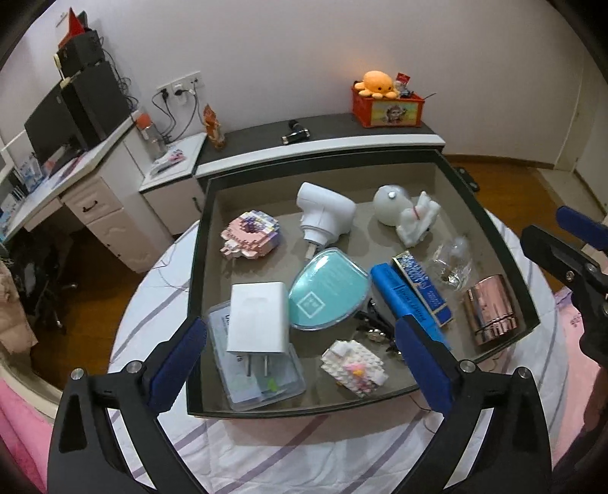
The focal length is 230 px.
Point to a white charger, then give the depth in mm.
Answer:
(258, 317), 147 mm

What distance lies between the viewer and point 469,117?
3.612ft

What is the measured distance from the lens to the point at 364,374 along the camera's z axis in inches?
4.93

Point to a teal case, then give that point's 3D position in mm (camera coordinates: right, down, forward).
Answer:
(329, 293), at (24, 33, 175)

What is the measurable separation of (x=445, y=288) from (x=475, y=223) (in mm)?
78

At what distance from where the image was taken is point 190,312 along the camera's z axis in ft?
0.517

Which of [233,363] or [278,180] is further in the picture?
[278,180]

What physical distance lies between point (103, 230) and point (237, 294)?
111.1cm

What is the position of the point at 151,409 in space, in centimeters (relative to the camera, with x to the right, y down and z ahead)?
(-4.9, 5.3, 5.3)

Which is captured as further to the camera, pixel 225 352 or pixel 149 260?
pixel 149 260

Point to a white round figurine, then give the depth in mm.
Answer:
(409, 213), 203 mm

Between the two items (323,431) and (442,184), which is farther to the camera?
(442,184)

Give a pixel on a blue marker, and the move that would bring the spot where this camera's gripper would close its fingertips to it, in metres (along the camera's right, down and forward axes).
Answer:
(403, 300), offset (0.088, 0.007, 0.047)

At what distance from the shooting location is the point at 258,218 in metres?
0.239

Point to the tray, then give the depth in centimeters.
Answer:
(198, 274), 18.3 centimeters

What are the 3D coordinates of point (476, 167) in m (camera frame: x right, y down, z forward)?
(1.409, -0.657, 1.368)

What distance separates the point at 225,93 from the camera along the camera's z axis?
938 millimetres

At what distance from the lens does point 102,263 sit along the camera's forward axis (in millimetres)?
1254

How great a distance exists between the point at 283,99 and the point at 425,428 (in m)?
1.288

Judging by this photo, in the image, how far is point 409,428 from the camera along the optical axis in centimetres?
13.3

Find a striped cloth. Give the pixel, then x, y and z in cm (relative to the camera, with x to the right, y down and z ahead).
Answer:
(266, 448), at (-2.5, 16.1, 13.7)

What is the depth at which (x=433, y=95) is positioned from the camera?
39.72 inches

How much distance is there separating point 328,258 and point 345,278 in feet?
0.073
